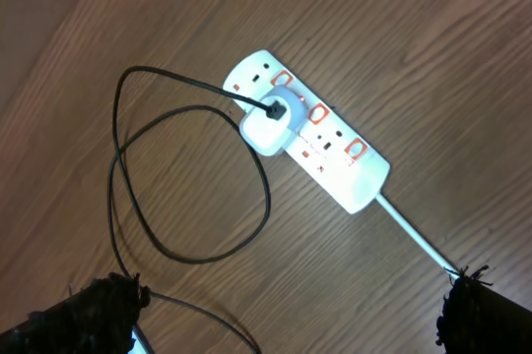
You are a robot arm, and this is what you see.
Relative to my gripper, is the red switches seen at [318, 112] on the left or the right?
Right.

How far forward, along the gripper's axis, is the red switches seen at [318, 112] from the tips of the jaws?
262 mm.

